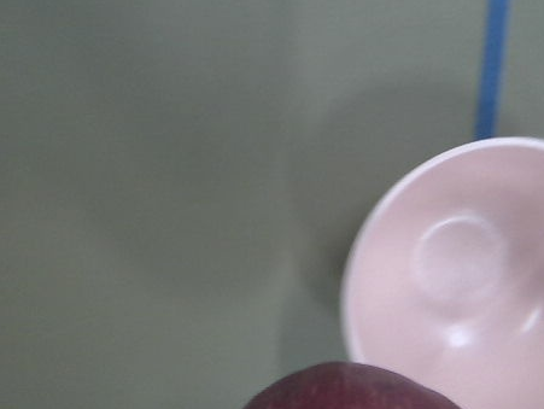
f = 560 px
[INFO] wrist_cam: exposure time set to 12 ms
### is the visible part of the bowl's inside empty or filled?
Looks empty

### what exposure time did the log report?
12 ms

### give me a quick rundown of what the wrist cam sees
A pale pink bowl sits on a plain grey-green surface, cut off by the right edge of the frame. A dark red rounded object pokes in at the bottom, partly in front of the bowl, and a strip of blue runs down from the top right. The image is a bit blurry, with soft shadows on the surface.

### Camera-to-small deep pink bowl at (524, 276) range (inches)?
9.9

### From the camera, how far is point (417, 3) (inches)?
9.7

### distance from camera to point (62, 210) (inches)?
10.4

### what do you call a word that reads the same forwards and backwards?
A palindrome

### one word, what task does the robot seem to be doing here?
Placing

